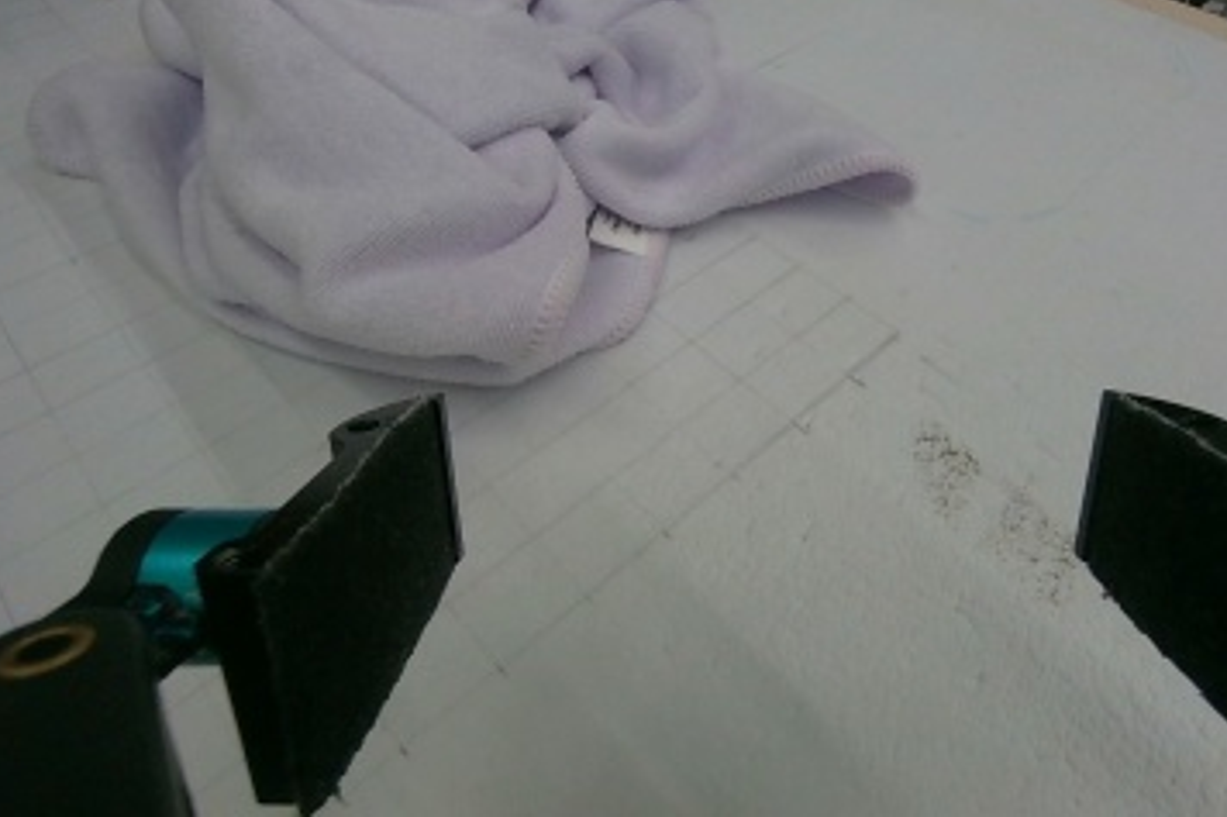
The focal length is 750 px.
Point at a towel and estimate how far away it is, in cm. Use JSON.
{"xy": [404, 180], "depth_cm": 19.7}
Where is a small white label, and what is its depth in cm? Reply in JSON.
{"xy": [622, 236], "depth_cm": 23.3}
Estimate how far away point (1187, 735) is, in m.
0.152
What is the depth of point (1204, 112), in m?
0.304
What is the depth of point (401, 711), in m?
0.150
